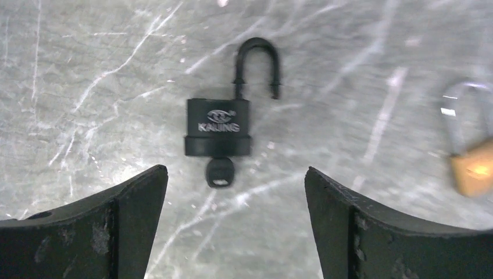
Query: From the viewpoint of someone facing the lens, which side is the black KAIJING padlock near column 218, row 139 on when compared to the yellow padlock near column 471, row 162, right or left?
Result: Right
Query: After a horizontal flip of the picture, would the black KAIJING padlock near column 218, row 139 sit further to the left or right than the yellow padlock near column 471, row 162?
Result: Right
